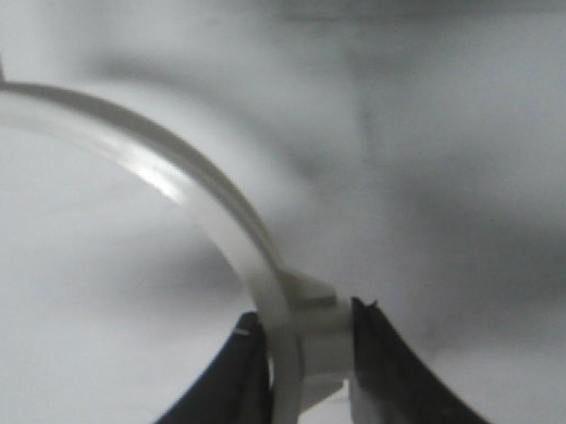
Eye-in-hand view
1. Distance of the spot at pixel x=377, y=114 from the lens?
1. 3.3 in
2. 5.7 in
2
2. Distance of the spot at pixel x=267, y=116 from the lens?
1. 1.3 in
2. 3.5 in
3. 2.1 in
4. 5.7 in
4
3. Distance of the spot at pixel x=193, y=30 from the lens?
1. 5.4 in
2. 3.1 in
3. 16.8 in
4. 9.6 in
1
